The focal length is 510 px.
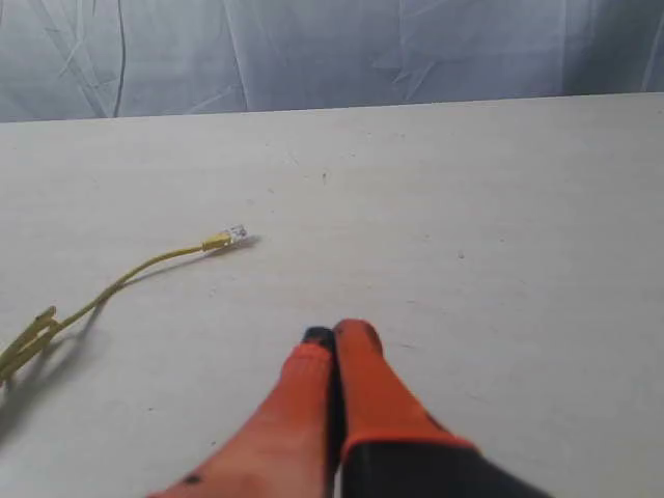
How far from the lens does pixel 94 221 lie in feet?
1.639

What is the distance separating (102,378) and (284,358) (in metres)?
0.121

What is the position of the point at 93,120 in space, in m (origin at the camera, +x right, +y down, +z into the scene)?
(-0.327, -0.148, 0.712)

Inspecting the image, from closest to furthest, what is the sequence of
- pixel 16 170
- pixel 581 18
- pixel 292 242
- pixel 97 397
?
pixel 97 397 < pixel 292 242 < pixel 16 170 < pixel 581 18

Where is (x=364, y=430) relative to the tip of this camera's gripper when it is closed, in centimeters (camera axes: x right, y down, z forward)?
(0.3, -0.4, -4.6)

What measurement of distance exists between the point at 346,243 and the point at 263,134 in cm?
25.1

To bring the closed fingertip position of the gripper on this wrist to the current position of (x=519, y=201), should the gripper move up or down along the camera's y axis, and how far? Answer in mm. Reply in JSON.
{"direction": "up", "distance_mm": 57}

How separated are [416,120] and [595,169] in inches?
8.22

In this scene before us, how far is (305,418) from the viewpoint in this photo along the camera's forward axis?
79mm

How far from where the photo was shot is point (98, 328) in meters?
0.380

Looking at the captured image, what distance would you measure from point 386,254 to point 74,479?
0.851 ft

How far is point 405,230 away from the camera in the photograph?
17.48 inches

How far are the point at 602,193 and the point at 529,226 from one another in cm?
8.7

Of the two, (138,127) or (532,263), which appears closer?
(532,263)

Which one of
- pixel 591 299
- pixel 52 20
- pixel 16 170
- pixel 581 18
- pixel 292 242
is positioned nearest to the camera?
pixel 591 299

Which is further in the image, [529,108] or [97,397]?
[529,108]

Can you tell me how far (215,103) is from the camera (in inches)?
32.39

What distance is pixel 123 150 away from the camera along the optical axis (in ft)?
2.043

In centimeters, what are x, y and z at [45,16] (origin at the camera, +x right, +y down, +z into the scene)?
(-43.6, -32.3, 78.8)

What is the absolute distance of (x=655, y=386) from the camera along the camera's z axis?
0.990 feet

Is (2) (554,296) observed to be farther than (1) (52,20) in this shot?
No

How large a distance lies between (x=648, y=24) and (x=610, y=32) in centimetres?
4.6

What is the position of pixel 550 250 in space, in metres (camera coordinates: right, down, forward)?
(0.173, 0.018, 0.406)

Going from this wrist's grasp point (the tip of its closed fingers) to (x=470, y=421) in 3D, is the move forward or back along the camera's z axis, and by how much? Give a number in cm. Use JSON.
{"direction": "forward", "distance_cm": 17.3}

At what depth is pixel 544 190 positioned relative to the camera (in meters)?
0.475

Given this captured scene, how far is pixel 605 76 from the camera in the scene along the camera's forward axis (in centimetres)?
71.0

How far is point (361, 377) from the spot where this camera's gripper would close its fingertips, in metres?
0.030
